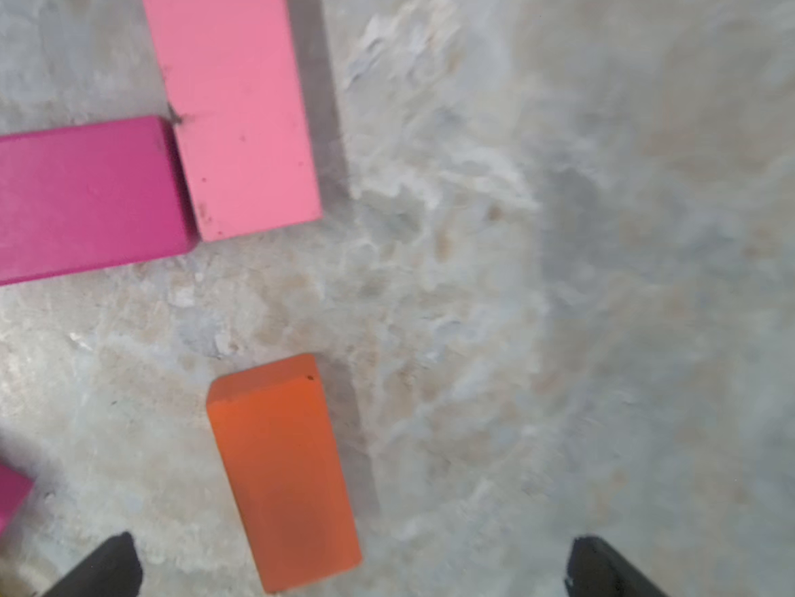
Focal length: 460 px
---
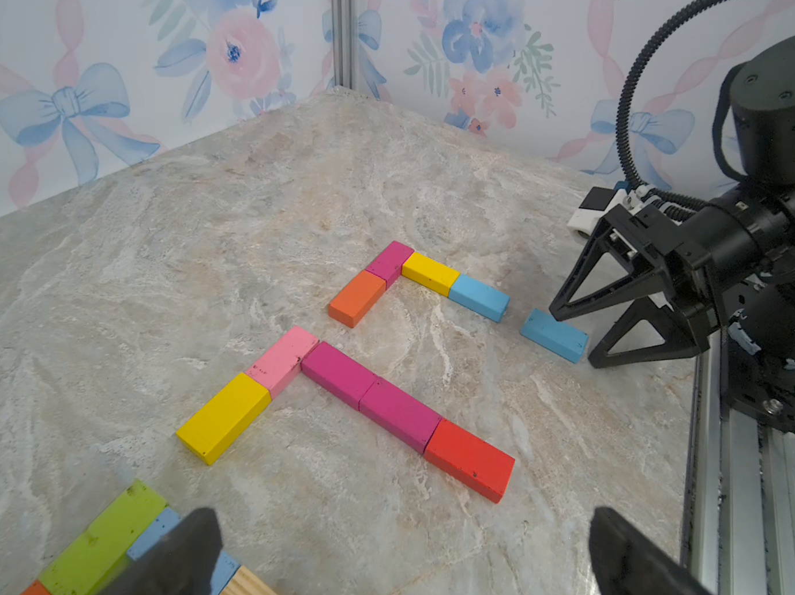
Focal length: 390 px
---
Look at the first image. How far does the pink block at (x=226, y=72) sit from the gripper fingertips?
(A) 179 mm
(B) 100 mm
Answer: B
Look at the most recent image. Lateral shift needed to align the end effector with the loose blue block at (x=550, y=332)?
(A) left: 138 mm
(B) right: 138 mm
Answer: B
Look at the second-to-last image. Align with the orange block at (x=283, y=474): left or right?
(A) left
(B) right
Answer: A
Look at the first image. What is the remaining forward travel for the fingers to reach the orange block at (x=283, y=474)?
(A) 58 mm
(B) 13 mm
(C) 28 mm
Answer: C
